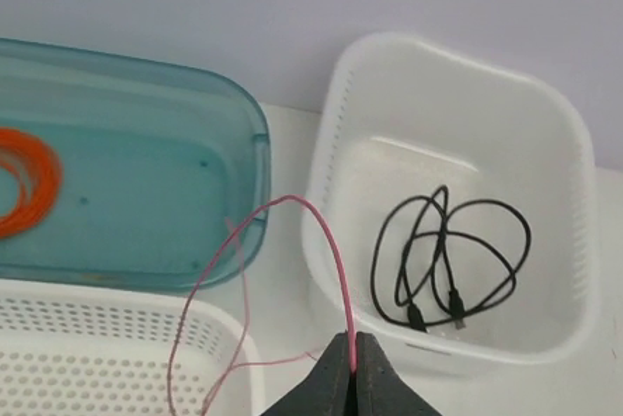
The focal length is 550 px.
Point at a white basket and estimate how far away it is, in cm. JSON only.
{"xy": [420, 117], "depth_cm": 67.6}
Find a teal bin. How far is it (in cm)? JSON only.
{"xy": [162, 145], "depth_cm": 62.9}
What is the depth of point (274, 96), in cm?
67.3
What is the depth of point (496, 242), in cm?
66.8
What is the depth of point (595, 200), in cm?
57.2
